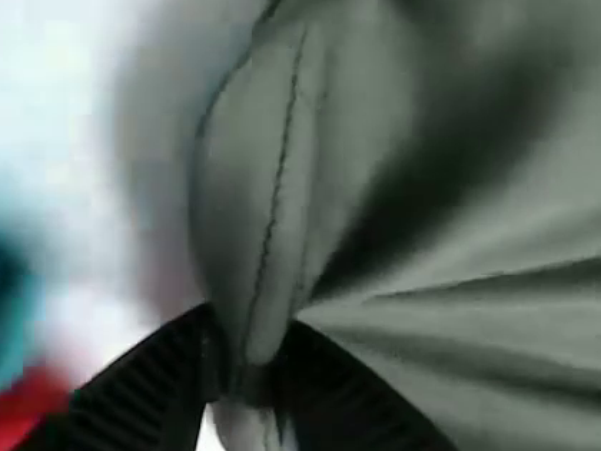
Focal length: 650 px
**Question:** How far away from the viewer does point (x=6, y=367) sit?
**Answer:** 0.111 m.

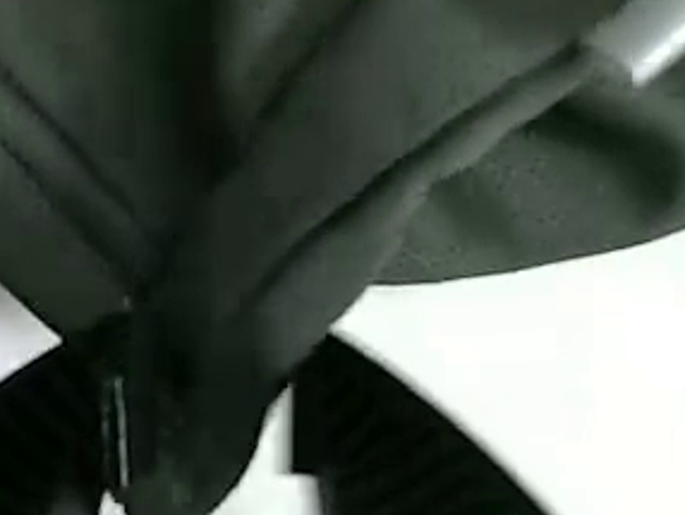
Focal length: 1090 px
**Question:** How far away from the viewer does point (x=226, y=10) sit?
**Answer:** 0.139 m.

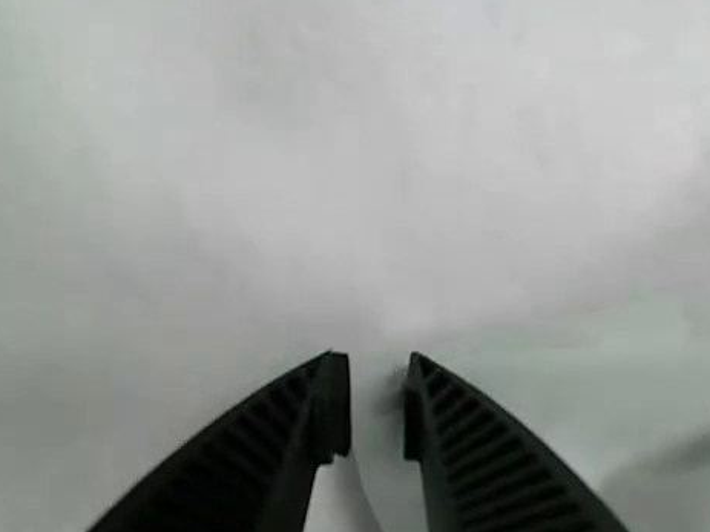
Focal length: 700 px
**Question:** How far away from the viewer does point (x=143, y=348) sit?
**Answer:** 0.131 m.

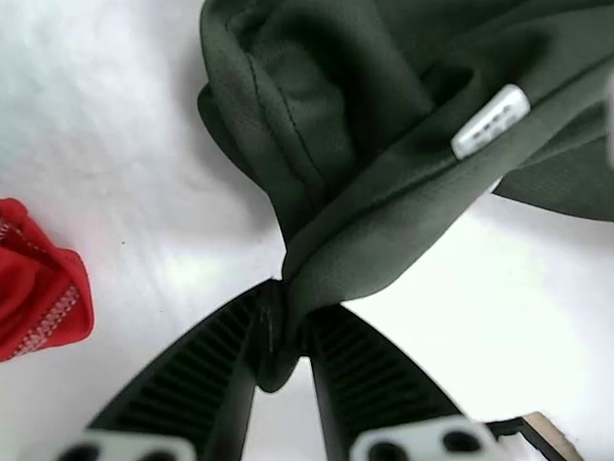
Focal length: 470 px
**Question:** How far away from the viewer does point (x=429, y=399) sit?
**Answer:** 0.088 m.

